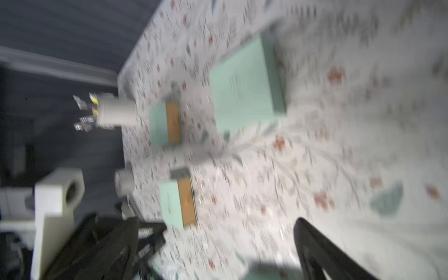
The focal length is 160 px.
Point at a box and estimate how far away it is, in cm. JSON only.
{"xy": [245, 81], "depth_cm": 20.6}
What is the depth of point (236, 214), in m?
0.266
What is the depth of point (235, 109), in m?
0.218
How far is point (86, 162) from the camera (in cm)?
66.2
